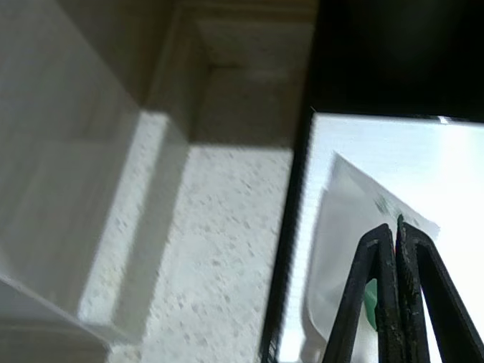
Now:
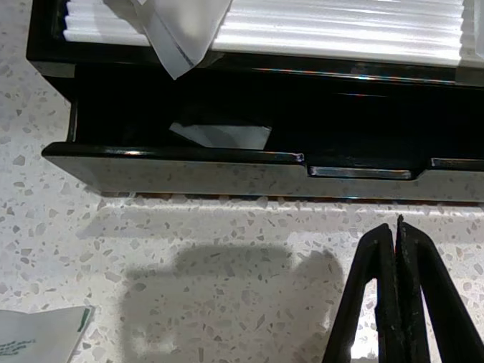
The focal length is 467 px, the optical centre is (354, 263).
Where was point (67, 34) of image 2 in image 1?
[279, 362]
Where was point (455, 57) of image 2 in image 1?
out of view
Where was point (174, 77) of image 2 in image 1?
out of view
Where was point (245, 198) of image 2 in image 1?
out of view
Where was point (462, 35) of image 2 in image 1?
out of view
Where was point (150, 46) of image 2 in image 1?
out of view
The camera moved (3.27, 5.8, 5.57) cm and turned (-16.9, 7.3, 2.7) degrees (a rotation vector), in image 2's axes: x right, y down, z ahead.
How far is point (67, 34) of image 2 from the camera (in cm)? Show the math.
Match in image 1: (279, 362)
Lens distortion: small
Corrected for the turn = (279, 362) rotated by (16.9, -7.3, -2.7) degrees = (220, 228)
Shift in y = 228 − 34 = 194 px
Pixels from centre = 228 − 263 = -35 px
Depth = (focal length × move down − pixels from centre × move ahead) / shift = (467 × 5.8 − (-35) × 5.57) / 194 = (2708.6 − (-194.95)) / 194 = 2903.55 / 194 = 15.0 cm
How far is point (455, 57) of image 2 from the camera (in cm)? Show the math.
Match in image 1: out of view, so can't triangulate
Depth by eye ≈ 15.9 cm
